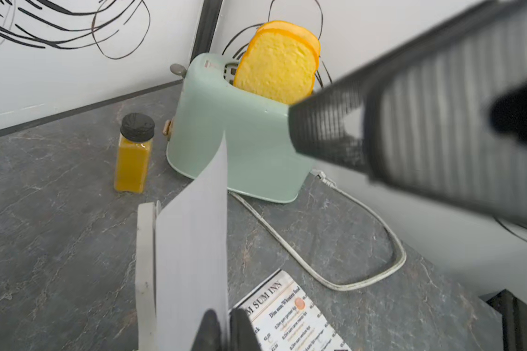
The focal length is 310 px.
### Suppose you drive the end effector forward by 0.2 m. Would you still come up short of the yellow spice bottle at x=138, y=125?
Yes.

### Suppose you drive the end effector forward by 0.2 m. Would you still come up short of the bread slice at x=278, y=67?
Yes.

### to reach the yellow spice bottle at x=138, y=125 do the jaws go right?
No.

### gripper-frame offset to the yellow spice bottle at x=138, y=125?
Left 0.109 m / down 0.079 m / forward 0.303 m.

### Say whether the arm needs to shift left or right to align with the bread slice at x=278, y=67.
right

